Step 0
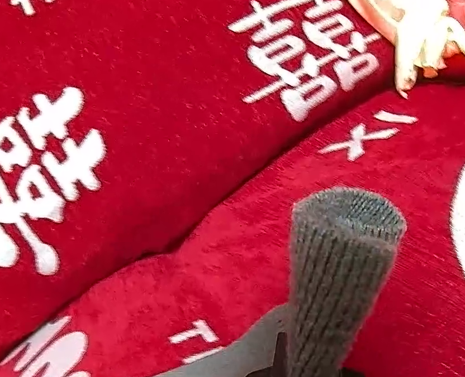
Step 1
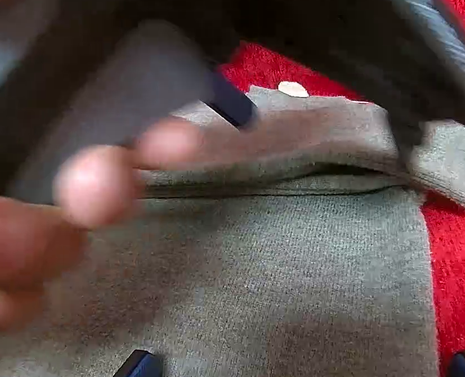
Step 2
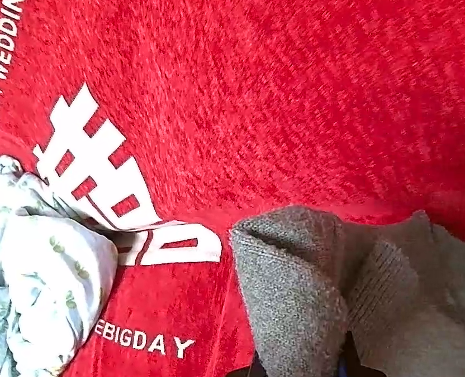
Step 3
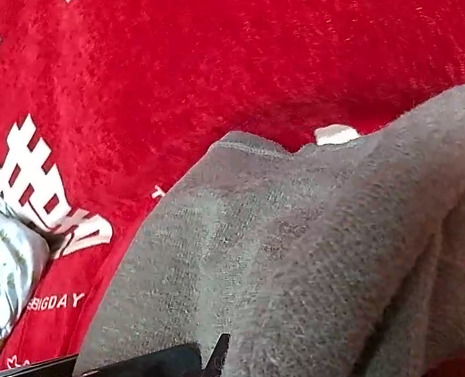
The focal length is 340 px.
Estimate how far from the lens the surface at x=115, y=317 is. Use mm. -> 155
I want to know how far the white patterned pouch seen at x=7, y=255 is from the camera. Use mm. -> 615
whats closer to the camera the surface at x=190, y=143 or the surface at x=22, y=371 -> surface at x=22, y=371
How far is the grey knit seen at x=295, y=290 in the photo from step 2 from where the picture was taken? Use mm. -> 98
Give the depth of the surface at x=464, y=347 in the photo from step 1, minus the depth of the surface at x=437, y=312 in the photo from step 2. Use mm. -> -89
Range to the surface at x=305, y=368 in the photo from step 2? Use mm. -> 89
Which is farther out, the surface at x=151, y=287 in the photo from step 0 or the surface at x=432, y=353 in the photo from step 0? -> surface at x=151, y=287 in the photo from step 0
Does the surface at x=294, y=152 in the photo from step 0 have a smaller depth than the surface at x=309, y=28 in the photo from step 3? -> no
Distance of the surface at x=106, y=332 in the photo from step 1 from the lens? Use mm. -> 126
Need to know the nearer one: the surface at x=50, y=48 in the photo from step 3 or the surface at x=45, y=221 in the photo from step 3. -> surface at x=50, y=48 in the photo from step 3
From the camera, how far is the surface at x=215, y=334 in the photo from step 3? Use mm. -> 130
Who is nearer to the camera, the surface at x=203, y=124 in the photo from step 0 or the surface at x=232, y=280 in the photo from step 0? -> surface at x=232, y=280 in the photo from step 0
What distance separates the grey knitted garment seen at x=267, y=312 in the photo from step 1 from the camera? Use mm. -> 121
